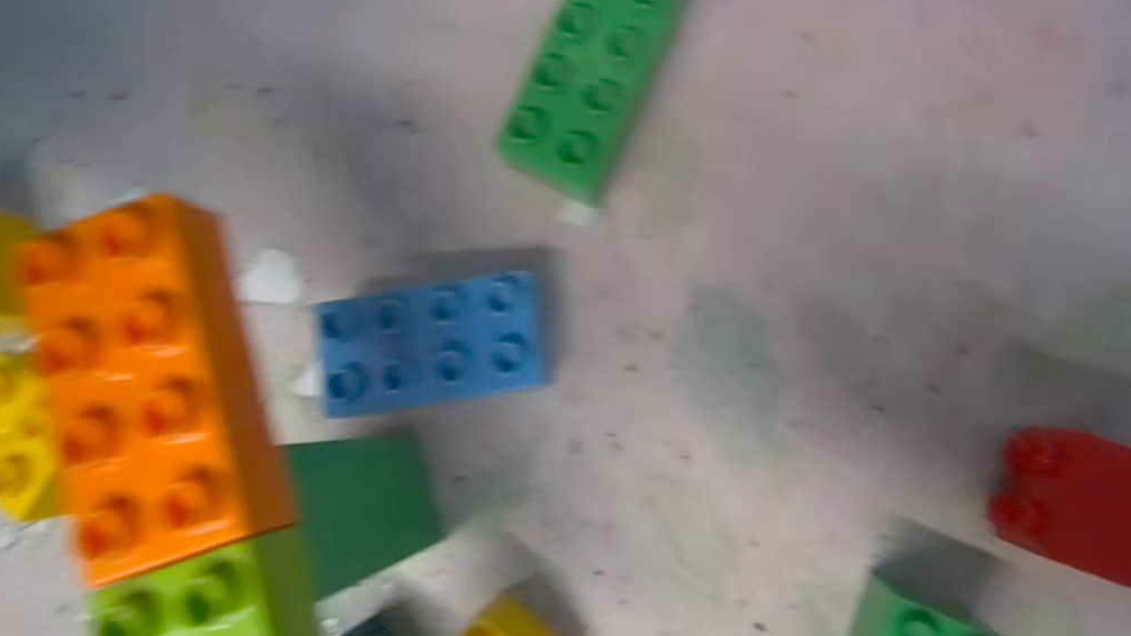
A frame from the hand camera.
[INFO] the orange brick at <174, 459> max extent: 63 mm.
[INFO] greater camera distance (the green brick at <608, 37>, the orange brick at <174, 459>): The green brick.
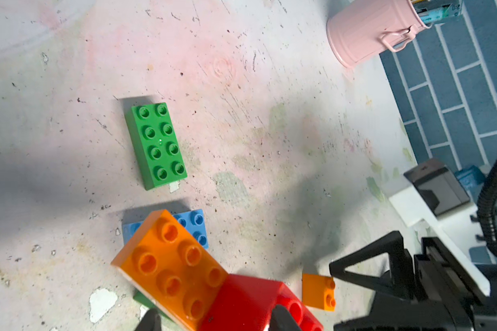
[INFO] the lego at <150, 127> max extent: 62 mm.
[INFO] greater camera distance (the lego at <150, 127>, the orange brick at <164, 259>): The lego.
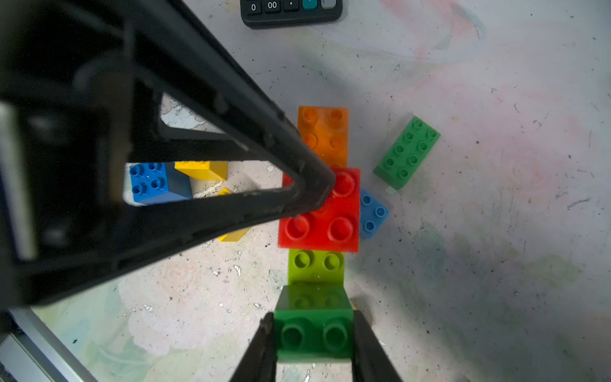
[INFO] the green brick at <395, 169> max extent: 69 mm.
